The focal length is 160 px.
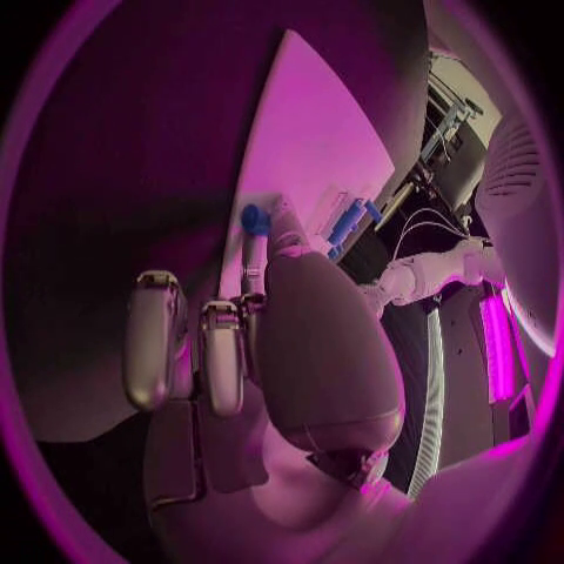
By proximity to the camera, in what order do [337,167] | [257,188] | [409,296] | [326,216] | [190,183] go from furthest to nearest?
[409,296] → [326,216] → [337,167] → [257,188] → [190,183]

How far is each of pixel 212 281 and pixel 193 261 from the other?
0.112 feet

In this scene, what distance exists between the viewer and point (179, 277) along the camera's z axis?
0.10m

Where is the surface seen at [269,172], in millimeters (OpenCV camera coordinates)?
(-5, -54, 89)

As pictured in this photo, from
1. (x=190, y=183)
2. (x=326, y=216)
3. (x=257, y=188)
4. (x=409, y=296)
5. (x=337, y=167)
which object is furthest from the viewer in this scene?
(x=409, y=296)

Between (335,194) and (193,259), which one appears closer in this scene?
(193,259)

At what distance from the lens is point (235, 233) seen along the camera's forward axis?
10.8 centimetres

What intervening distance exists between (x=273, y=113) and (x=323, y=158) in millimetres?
66

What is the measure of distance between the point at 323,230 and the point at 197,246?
0.529 ft

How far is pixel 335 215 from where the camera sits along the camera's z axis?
0.613 ft

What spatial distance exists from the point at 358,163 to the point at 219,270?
0.18m

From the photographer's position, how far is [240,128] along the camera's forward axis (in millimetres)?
58

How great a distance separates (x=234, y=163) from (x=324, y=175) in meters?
0.10

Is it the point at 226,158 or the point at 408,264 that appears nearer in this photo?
the point at 226,158

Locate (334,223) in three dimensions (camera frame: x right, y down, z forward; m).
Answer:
(0.076, -0.062, 0.199)

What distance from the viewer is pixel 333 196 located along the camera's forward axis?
0.16 m

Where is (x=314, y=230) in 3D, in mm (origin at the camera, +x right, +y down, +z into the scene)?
(47, -52, 195)

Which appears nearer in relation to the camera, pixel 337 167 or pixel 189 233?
pixel 189 233

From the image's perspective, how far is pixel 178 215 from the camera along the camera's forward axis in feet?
0.22

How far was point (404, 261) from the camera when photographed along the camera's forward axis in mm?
362

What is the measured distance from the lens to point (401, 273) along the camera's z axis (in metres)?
0.35

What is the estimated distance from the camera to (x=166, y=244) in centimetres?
7.3

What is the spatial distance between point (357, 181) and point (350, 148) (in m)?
0.08
